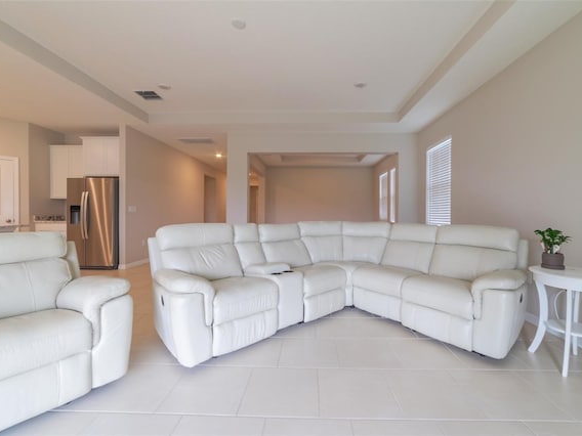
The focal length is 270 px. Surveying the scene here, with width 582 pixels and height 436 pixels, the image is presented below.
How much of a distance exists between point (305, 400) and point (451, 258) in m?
1.97

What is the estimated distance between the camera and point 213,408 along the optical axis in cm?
157

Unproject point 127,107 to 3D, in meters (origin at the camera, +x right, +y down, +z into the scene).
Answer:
(-2.59, -1.76, 4.52)

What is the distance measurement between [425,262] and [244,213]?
3.58 metres

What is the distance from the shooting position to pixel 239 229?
119 inches

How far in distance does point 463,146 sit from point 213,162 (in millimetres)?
6905

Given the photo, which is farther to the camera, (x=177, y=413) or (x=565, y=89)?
(x=565, y=89)

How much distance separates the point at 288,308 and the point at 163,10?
2.84m

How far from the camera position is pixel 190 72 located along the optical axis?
354cm

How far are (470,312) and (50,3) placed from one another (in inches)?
168

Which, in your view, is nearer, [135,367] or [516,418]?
[516,418]

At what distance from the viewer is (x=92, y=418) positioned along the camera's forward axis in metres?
1.52

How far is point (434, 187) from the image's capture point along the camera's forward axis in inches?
190

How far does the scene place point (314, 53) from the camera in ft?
9.95

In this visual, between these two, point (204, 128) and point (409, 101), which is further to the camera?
point (204, 128)

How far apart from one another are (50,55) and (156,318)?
10.4ft

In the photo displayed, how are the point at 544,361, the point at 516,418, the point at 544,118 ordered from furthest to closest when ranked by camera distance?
the point at 544,118
the point at 544,361
the point at 516,418

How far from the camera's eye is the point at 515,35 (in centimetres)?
232

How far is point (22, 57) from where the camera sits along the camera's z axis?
294 cm

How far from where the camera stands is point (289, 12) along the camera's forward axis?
2.41m

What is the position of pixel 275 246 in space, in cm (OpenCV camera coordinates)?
(-17, 33, 319)

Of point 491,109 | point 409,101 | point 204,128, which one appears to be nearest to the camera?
point 491,109

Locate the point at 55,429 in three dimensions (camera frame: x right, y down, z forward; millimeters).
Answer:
(-1187, 1073, 1454)
